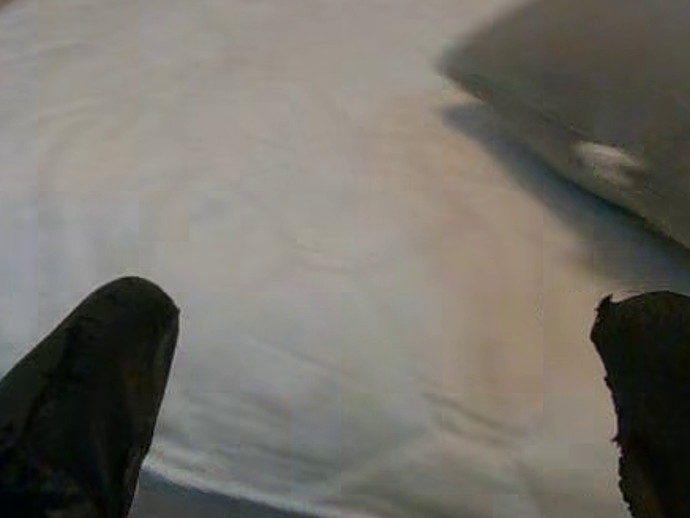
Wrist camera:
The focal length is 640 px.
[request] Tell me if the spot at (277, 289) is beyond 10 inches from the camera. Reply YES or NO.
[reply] YES
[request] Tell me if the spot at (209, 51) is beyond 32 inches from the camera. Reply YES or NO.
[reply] NO
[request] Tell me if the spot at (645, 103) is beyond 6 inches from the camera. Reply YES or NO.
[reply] YES
